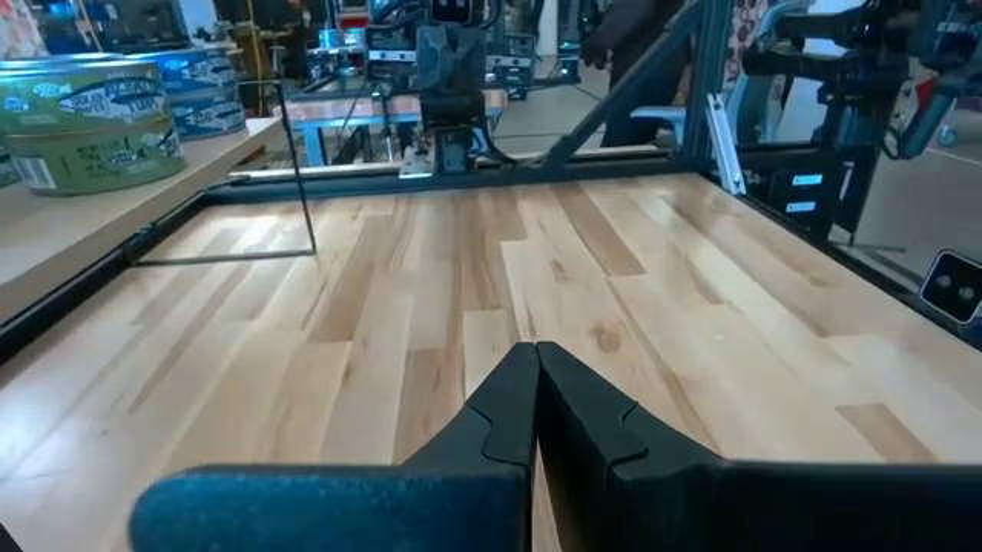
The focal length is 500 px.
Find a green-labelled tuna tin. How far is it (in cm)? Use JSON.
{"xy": [72, 163], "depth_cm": 26.8}
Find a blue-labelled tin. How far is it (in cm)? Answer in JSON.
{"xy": [195, 69], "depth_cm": 38.9}
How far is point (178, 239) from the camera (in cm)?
60.6
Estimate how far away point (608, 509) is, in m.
0.060
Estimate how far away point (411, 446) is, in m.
0.295
